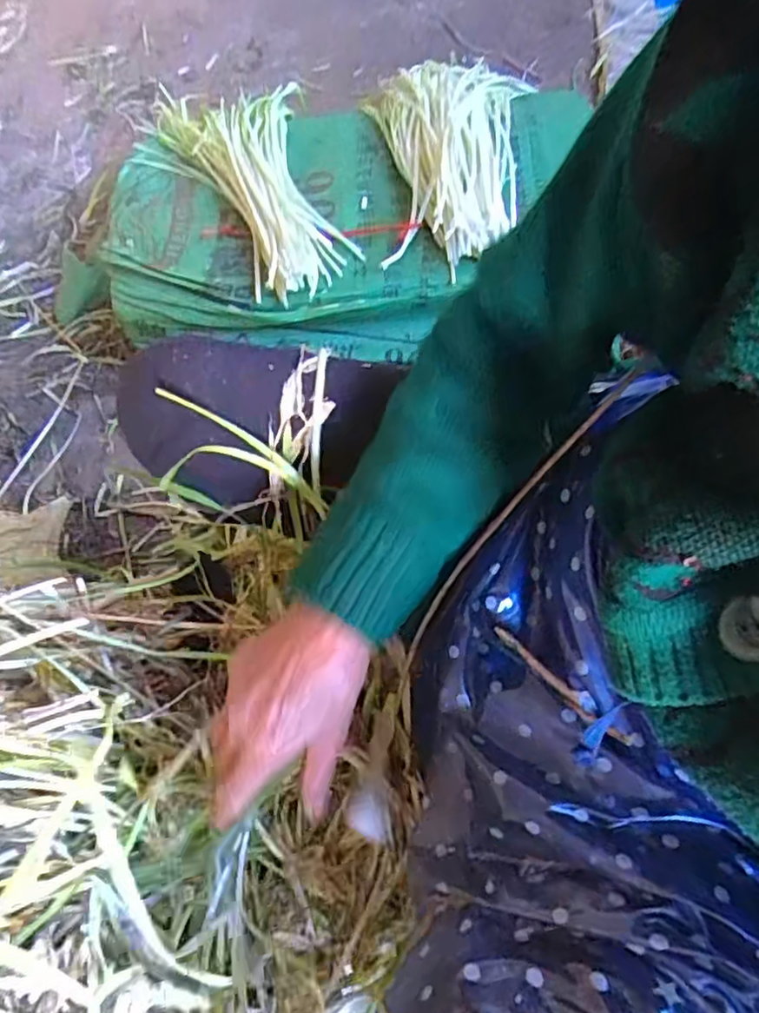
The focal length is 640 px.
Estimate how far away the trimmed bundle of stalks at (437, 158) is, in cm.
84.2
